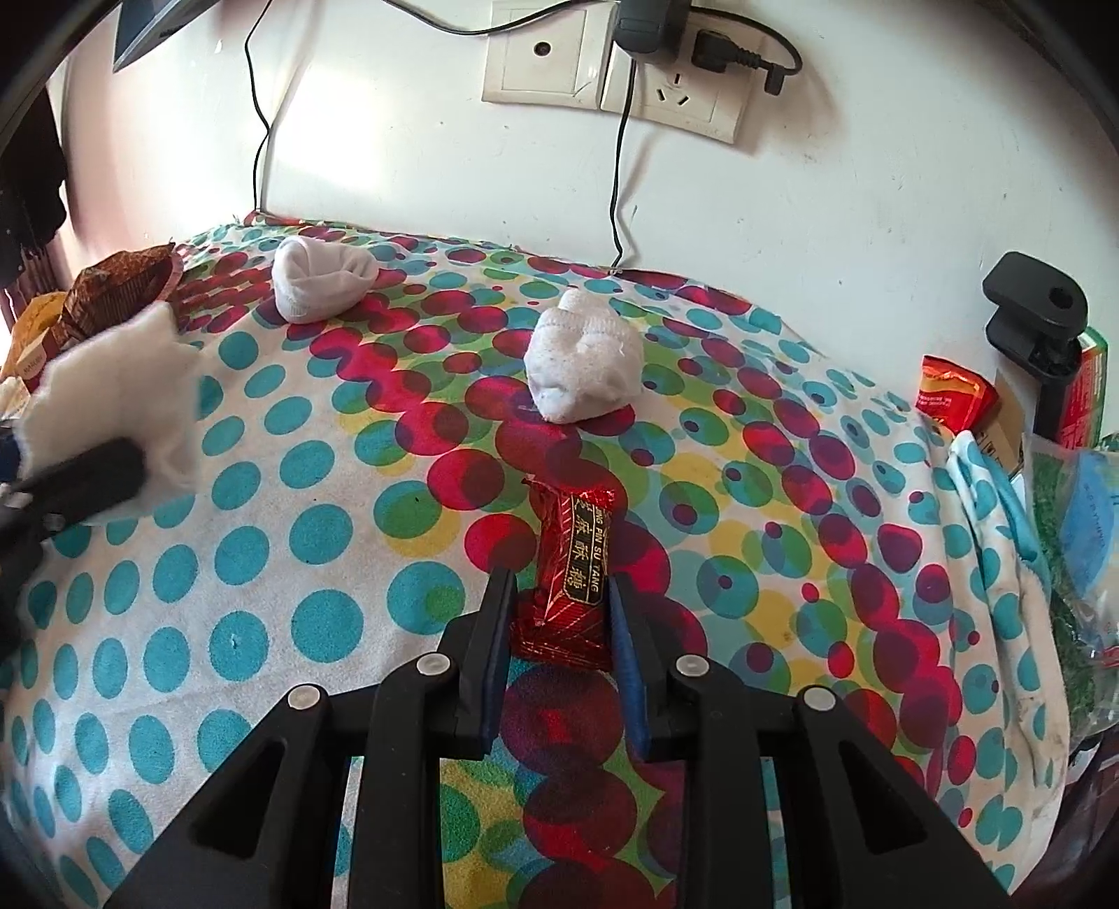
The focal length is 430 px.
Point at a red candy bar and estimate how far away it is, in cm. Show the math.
Position in the image: (573, 553)
Edge pixels: (559, 665), (576, 489)
Apparent size = sqrt((576 - 559)^2 + (665 - 489)^2) = 177 px
True size: about 5.2 cm
Distance = focal length * true size / apparent size = 430 * 5.2 / 177 = 12.6 cm
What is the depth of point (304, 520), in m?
0.14
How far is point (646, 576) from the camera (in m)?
0.14
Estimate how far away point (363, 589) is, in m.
0.12
